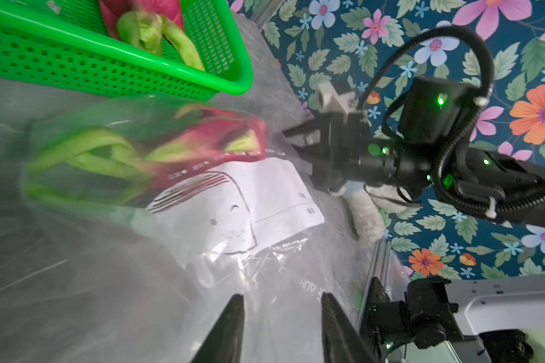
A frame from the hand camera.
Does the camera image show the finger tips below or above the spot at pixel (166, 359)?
Above
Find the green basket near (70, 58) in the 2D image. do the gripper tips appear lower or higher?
Lower
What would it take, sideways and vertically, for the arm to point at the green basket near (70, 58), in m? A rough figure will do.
Left 0.18 m / up 0.09 m
